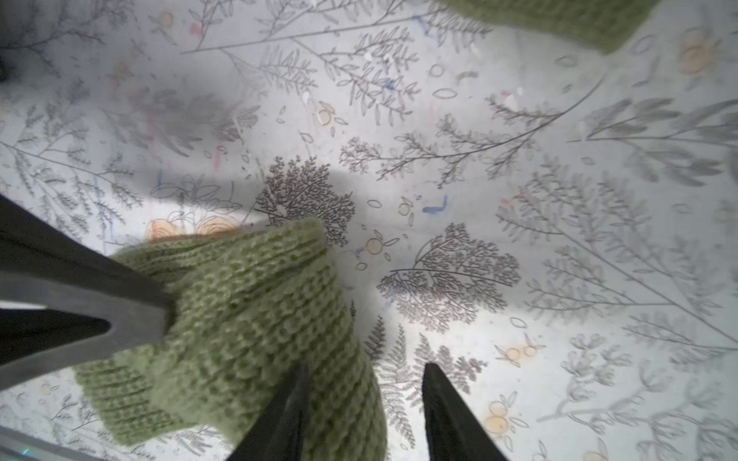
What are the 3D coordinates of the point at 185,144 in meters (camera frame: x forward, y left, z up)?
(0.159, 0.111, 0.049)

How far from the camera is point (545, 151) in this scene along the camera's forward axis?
0.13m

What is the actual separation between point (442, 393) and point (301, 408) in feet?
0.15

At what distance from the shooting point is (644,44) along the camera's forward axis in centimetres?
11.6

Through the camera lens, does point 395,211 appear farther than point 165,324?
Yes

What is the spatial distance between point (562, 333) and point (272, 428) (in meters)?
0.15

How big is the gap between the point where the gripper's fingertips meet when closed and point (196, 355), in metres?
0.06

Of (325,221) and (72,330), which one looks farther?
(325,221)

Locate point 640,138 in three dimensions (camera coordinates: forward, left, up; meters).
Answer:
(0.122, -0.129, 0.041)

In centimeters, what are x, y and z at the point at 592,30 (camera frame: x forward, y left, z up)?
(10.3, -9.0, 7.4)

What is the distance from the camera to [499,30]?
4.89 inches

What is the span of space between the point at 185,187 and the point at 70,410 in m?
0.21

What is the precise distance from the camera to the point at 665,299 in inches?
5.10

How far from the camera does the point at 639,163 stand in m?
0.12

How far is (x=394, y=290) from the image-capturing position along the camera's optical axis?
5.95 inches

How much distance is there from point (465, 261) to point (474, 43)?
4.04 inches

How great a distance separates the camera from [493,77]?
0.13 meters

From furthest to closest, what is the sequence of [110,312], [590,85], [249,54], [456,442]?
[249,54]
[590,85]
[110,312]
[456,442]

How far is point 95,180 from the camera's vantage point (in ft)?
0.57

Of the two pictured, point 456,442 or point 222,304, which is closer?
point 456,442

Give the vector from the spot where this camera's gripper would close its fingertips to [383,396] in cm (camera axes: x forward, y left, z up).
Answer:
(6.6, -1.1, -4.6)

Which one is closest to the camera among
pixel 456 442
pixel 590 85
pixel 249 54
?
pixel 456 442

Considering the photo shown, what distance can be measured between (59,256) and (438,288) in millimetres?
155

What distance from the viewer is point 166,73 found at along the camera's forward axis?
154 mm

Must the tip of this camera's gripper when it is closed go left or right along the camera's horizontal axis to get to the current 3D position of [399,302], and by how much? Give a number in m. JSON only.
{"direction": "right", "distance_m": 0.019}

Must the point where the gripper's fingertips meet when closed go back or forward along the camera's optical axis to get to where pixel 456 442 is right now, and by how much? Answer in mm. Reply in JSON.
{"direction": "back", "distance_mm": 32}

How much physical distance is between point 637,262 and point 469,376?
4.00 inches
